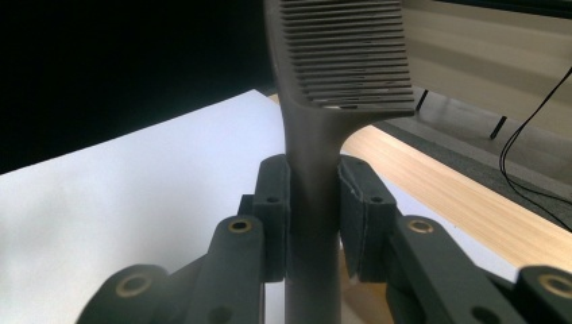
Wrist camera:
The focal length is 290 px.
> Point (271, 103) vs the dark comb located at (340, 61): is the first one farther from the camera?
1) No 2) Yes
2)
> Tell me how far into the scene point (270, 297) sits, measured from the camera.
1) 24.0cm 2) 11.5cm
1)
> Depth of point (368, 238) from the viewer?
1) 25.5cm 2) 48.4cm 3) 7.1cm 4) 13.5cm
3)
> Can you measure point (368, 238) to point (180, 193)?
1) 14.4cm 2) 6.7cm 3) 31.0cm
3)
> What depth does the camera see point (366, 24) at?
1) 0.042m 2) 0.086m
2)
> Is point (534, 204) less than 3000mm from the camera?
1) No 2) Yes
2)
